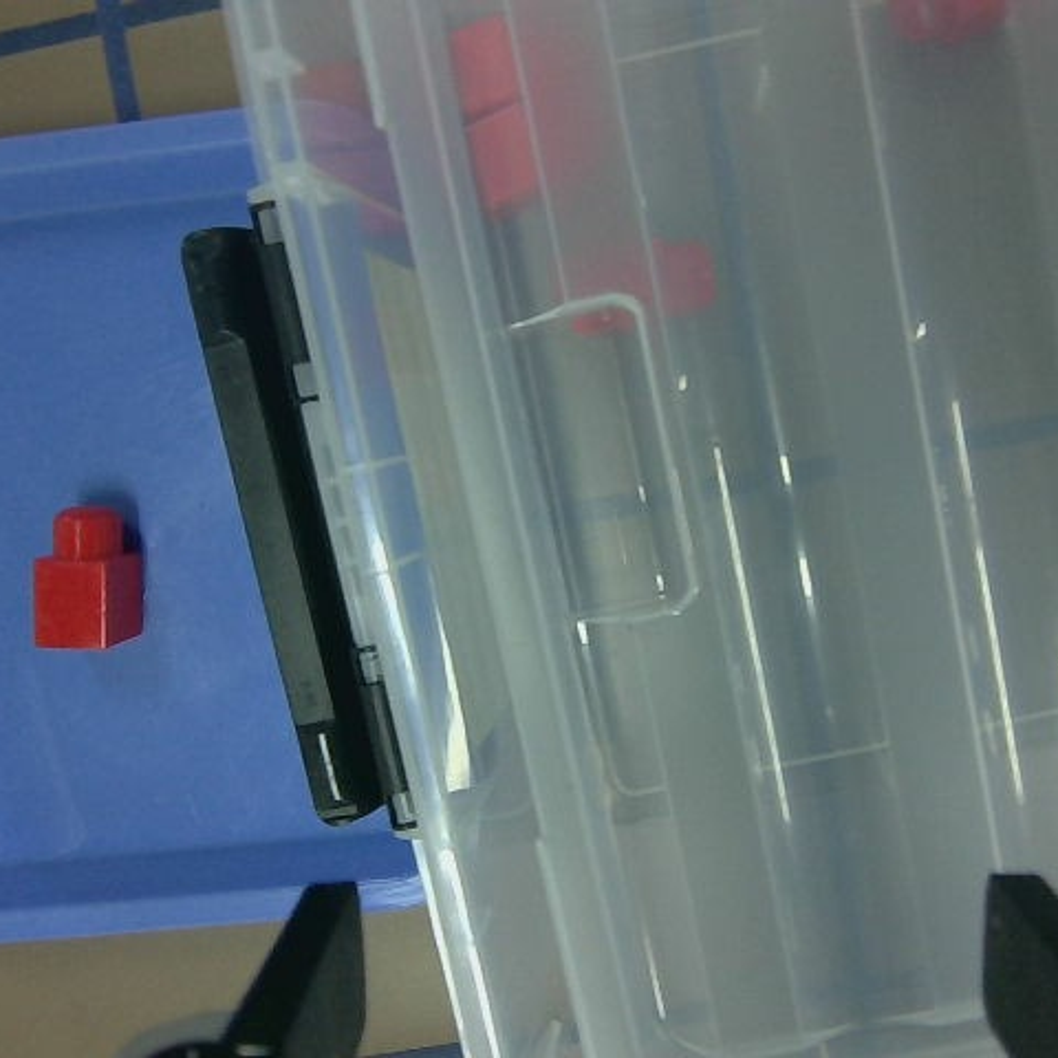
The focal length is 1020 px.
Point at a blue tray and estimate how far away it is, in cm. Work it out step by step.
Pixel: (7, 329)
Edges: (80, 130), (152, 929)
Apparent span = √((152 − 80)² + (929 − 130)²) = 802 px
Real span ≈ 33.7 cm
Depth = focal length × real span ÷ apparent span = 1020 × 33.7 ÷ 802 = 42.9 cm
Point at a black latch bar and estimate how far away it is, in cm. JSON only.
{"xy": [283, 576], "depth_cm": 29.6}
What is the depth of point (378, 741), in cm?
28.7
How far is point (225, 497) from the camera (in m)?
0.44
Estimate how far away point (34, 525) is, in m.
0.45
